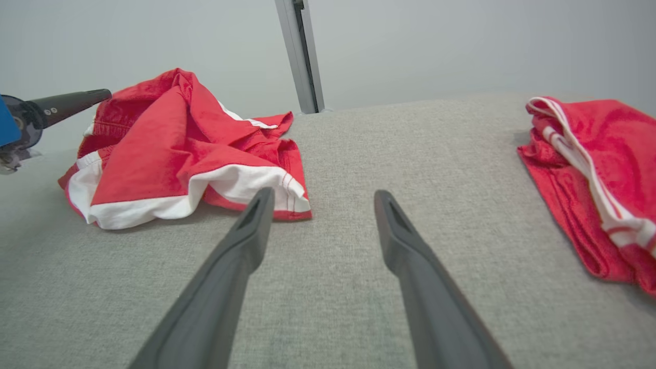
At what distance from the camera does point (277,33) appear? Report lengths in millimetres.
559mm
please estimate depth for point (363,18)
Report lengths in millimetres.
523mm
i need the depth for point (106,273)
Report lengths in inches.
7.1in
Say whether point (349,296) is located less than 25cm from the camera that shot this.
Yes
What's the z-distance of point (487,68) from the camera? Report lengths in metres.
0.555m
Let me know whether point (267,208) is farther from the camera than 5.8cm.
Yes
